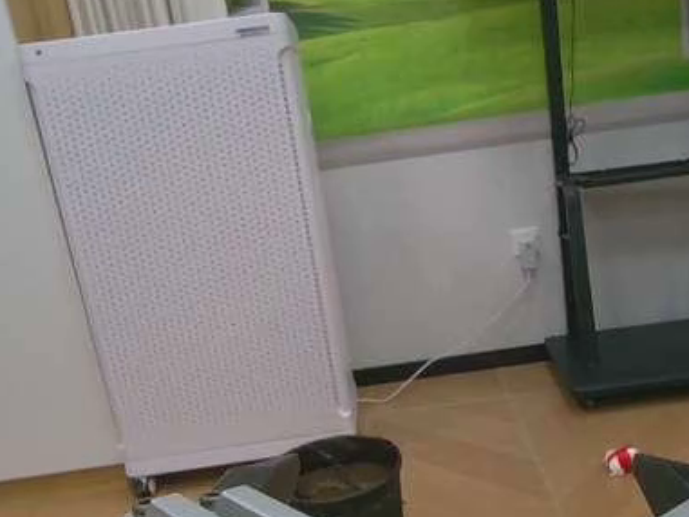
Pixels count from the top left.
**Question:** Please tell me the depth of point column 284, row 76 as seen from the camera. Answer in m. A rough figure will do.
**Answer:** 1.61 metres

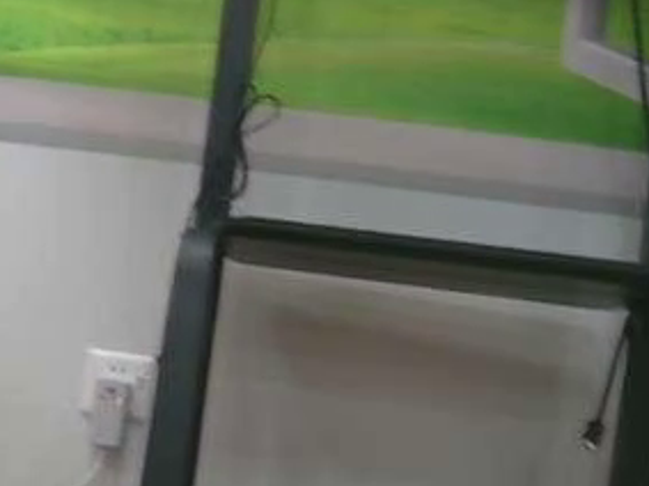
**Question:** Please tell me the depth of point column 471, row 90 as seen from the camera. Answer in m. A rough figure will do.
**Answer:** 1.23 metres

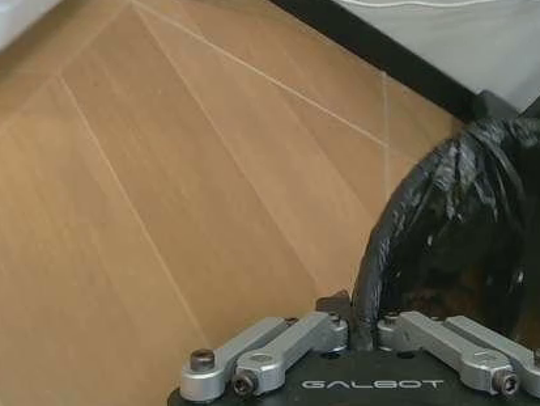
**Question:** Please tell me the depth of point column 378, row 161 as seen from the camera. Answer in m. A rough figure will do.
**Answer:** 0.72 metres

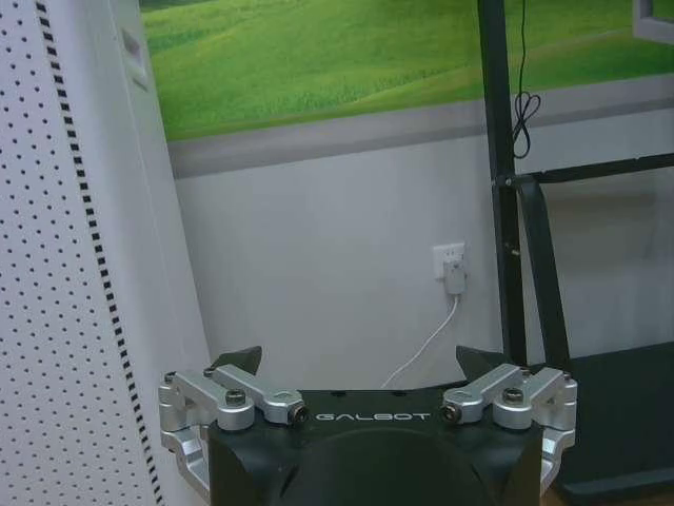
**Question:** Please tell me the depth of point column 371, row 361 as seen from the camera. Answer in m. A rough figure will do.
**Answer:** 1.09 metres

